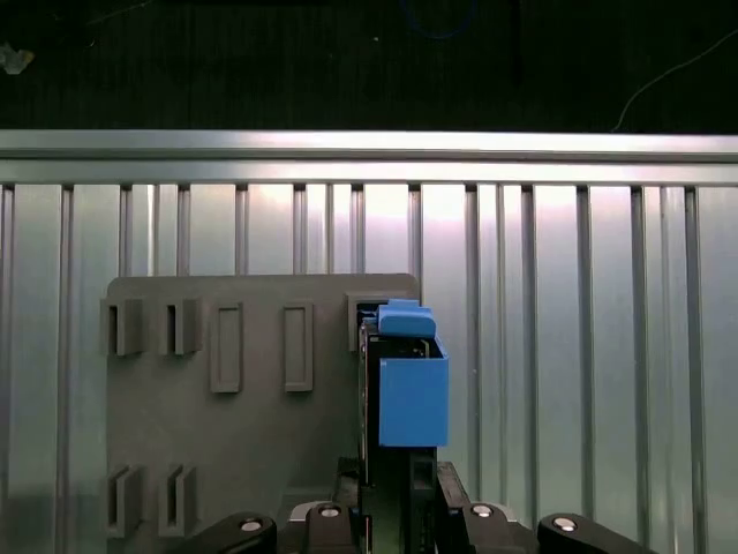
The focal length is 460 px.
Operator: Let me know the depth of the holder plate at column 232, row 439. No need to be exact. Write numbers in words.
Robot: Thirty centimetres
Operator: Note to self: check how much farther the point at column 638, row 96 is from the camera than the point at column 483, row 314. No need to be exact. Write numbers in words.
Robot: Eighty-four centimetres
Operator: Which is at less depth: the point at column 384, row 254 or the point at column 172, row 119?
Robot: The point at column 384, row 254
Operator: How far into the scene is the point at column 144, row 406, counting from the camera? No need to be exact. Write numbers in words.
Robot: Thirty centimetres
